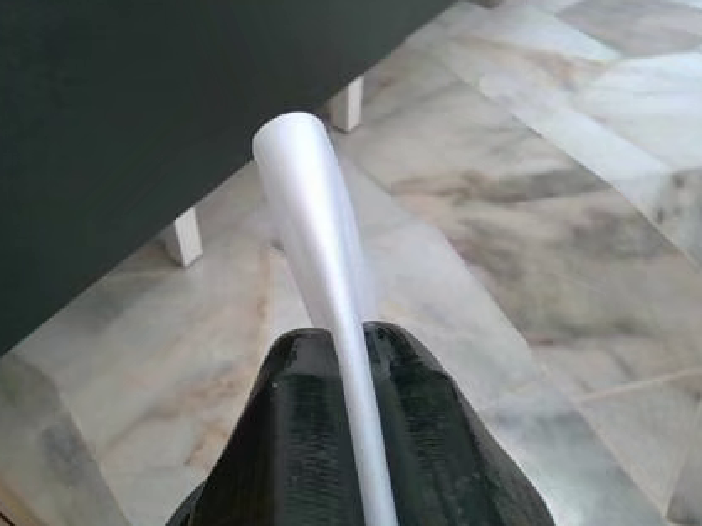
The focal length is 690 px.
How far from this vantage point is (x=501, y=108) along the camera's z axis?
4.068 ft

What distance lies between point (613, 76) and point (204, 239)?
2.728 feet

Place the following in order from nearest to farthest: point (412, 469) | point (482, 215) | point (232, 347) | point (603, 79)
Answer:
1. point (412, 469)
2. point (232, 347)
3. point (482, 215)
4. point (603, 79)

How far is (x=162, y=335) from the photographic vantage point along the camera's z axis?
0.89 meters

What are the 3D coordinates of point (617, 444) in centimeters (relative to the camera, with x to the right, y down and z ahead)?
(32.2, 22.2, 84.8)

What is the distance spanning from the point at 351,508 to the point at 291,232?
0.05 metres

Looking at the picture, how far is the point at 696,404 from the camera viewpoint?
2.931 ft

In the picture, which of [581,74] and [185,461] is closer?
[185,461]

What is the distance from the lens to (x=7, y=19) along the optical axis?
45.4cm

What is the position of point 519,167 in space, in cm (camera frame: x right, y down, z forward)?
(27.2, -15.5, 114.9)

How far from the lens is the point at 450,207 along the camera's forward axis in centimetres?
108.0

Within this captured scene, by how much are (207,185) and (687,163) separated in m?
0.84

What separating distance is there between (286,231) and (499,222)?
3.263ft

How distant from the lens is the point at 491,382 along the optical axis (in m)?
0.89

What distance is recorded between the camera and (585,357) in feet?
3.03

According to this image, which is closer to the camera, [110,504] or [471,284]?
[110,504]

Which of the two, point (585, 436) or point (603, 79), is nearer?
point (585, 436)

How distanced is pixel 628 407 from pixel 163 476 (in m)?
0.58

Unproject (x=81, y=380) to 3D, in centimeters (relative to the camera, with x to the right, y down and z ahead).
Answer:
(-34.9, 15.1, 83.7)

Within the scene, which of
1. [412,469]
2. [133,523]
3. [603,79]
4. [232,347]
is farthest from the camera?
[603,79]

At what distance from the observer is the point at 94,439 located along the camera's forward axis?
790mm

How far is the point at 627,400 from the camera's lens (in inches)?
34.95

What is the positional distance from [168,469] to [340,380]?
772 millimetres
